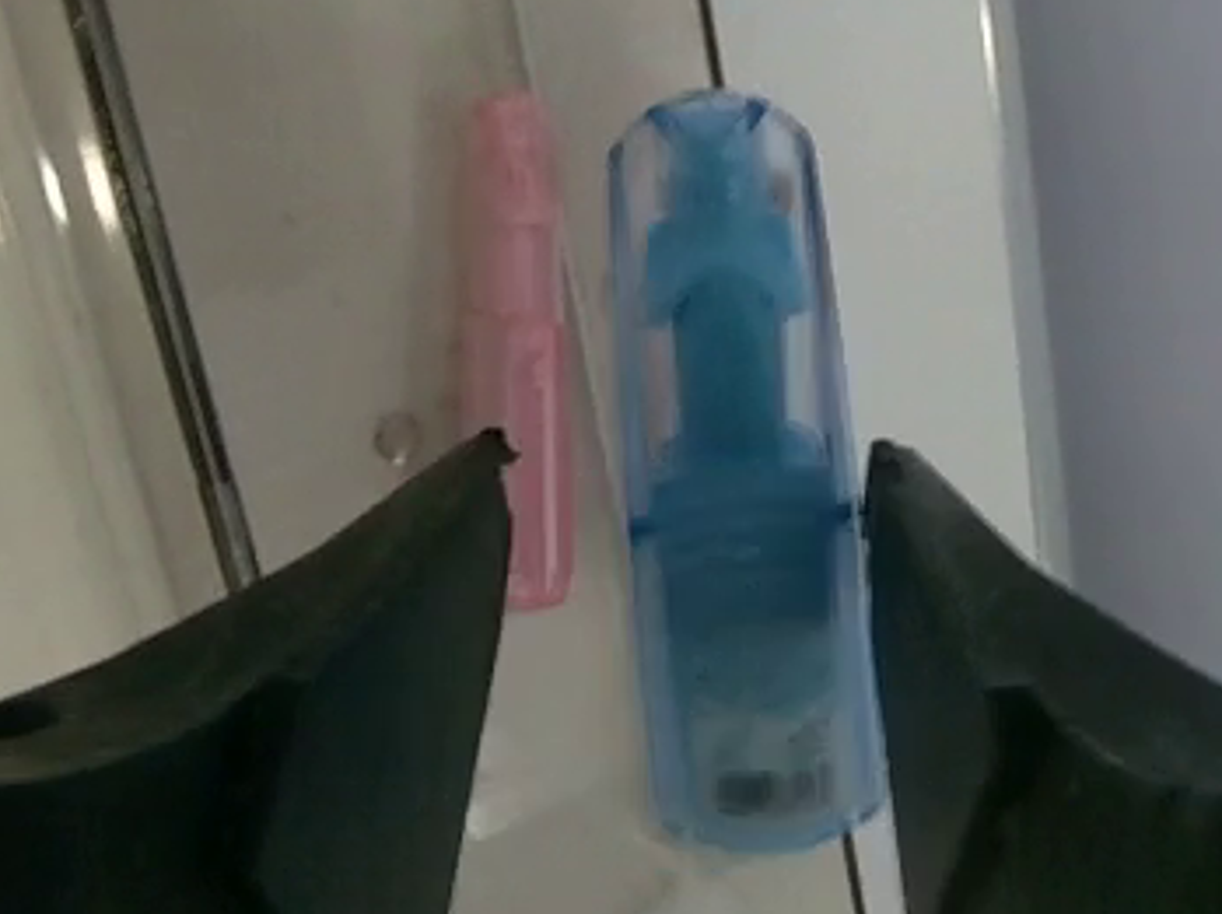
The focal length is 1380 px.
Q1. What width must the gripper clear to close on the translucent blue oblong clip near x=723, y=292, in cm?
A1. 2.3

Q2. Which one is closer up, the translucent blue oblong clip near x=723, y=292 or the pink clip near x=512, y=257?
A2. translucent blue oblong clip

Q3. Need the translucent blue oblong clip near x=723, y=292's length. In cm, please.
A3. 7.9

